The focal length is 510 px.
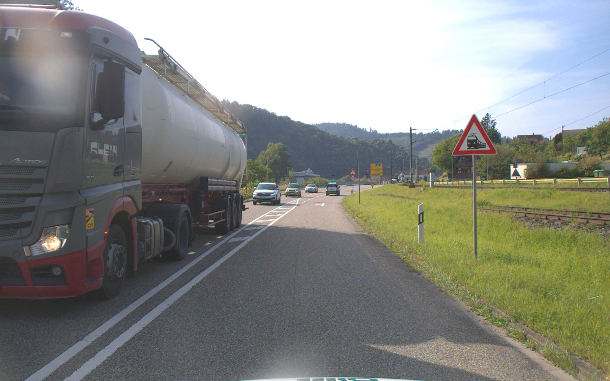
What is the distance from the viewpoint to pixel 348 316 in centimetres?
602

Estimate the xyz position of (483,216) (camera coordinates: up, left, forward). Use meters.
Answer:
(-0.88, -5.51, 16.28)

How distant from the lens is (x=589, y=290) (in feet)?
21.2

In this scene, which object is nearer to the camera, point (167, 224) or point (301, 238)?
point (167, 224)

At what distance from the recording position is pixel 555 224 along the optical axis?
41.9 feet

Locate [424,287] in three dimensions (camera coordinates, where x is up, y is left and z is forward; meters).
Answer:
(-1.47, -1.75, 7.85)

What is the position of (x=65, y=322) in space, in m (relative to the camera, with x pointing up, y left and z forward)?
(-1.40, 2.65, 5.57)

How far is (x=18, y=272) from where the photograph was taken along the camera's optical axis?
6.41 metres

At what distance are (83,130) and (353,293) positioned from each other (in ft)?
13.6

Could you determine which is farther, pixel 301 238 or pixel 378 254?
pixel 301 238

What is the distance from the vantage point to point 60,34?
6804 mm

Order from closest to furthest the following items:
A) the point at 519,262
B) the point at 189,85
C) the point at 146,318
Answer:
the point at 146,318 < the point at 519,262 < the point at 189,85

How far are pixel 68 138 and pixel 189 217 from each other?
4.84 metres

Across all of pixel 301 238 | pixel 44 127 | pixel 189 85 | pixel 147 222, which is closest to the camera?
pixel 44 127

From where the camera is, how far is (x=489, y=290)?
22.5 ft

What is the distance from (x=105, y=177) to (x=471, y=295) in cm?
506

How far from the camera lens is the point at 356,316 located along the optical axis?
6146 mm

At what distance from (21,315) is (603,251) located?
9.07 m

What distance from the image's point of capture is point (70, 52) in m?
6.69

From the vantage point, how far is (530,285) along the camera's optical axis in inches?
262

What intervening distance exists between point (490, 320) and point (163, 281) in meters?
4.82

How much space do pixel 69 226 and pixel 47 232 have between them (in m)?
0.26

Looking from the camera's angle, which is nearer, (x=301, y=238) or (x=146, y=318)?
(x=146, y=318)
